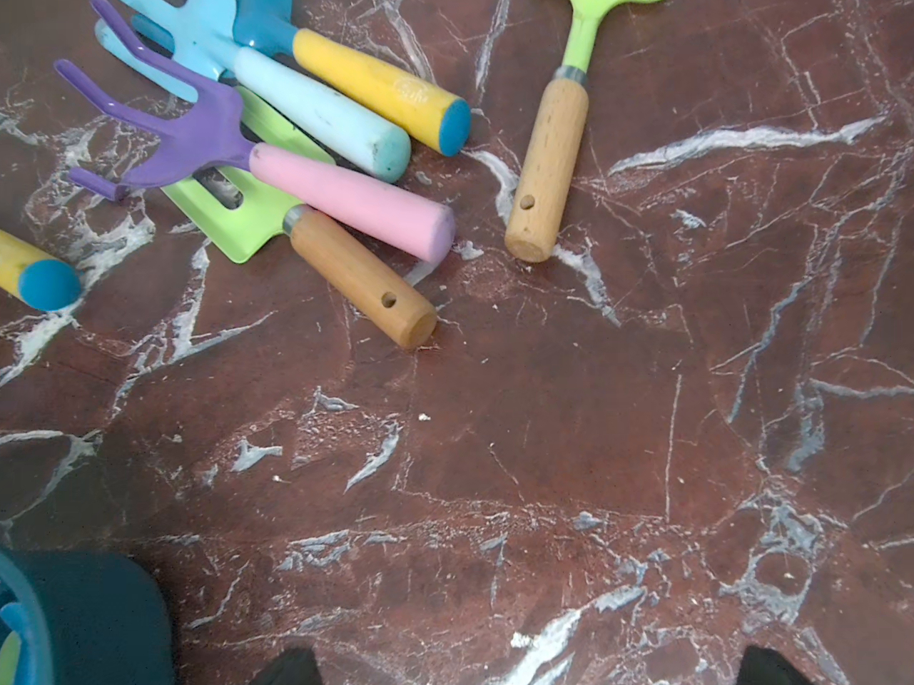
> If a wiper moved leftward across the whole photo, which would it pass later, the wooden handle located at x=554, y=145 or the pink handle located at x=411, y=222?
the pink handle
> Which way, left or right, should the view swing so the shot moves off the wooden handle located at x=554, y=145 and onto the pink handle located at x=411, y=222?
left
